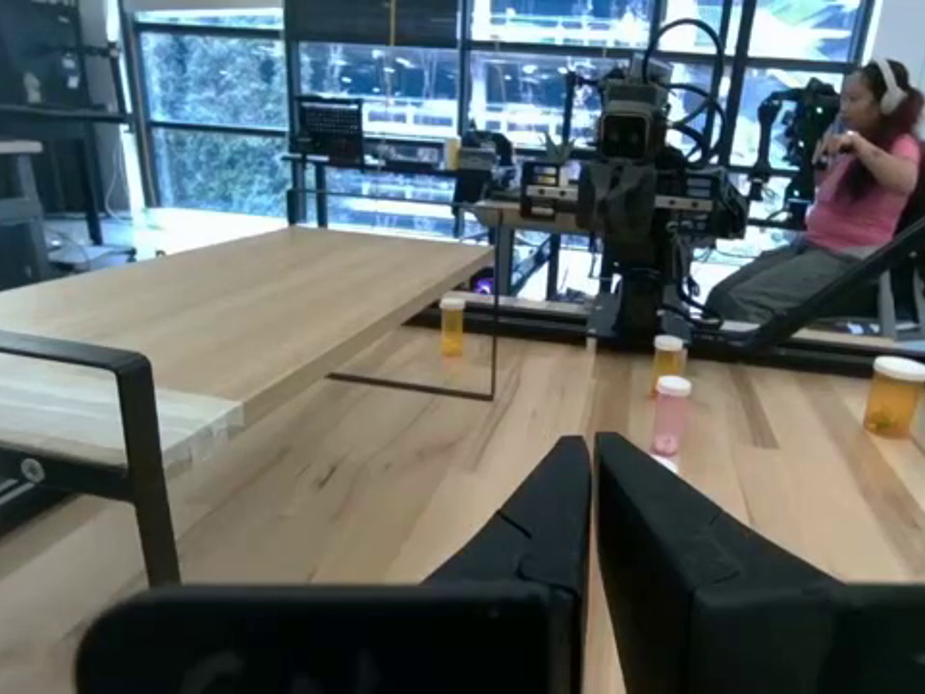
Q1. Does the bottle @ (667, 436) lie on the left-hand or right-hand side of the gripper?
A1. right

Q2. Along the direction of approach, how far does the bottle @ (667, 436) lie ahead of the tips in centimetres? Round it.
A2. 37

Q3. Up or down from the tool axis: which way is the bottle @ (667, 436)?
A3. down

